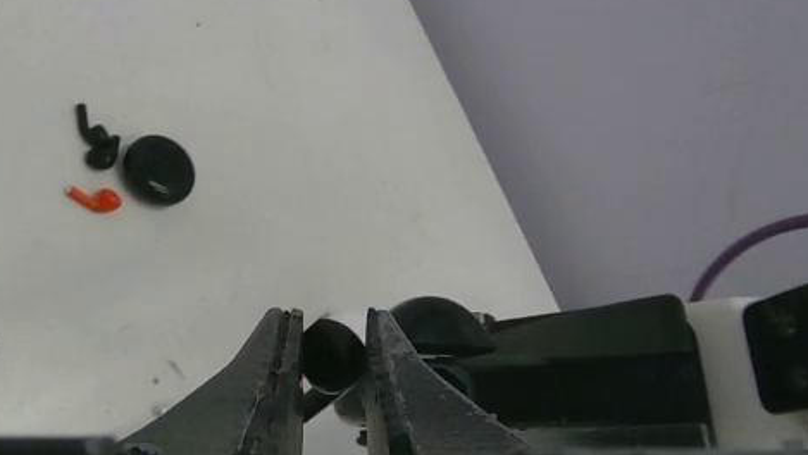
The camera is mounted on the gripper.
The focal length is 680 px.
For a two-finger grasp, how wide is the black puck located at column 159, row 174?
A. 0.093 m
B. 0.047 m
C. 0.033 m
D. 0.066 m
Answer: B.
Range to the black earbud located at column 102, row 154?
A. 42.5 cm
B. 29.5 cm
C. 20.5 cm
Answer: A.
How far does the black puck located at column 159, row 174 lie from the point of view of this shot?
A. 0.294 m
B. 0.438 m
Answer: B.
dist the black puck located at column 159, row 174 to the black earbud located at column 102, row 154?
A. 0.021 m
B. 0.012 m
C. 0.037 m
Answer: C.
